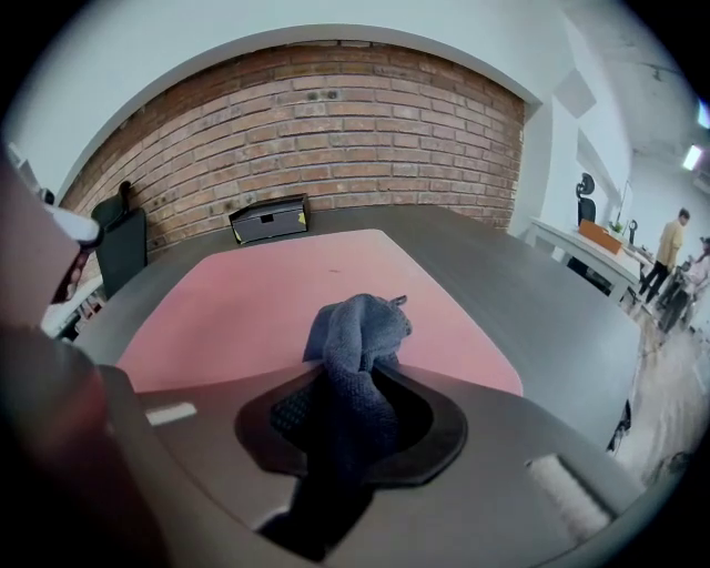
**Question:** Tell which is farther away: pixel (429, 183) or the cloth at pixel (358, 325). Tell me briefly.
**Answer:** Pixel (429, 183) is more distant.

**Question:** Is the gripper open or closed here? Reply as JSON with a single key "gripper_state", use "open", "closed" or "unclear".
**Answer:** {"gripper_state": "unclear"}

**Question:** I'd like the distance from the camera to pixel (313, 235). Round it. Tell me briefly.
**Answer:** It's 39 cm away.

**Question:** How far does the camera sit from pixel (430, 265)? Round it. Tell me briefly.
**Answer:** Maybe 24 cm.

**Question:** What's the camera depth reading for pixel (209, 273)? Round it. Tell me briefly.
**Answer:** 27 cm, roughly.

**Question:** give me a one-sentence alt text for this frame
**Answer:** Fisheye wrist-camera view of a gripper and a dark cloth over a pink mat on a grey table, with a brick wall behind.

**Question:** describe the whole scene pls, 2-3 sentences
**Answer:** A wide fisheye shot looks across a dark grey tabletop with a pink mat on it, a dark blue-grey cloth at the gripper and a small dark box near the far edge. A red brick wall stands behind the table, with a dark chair off to the left. On the right the room opens up to a white table with an orange-brown box on it and a couple of people in the background.

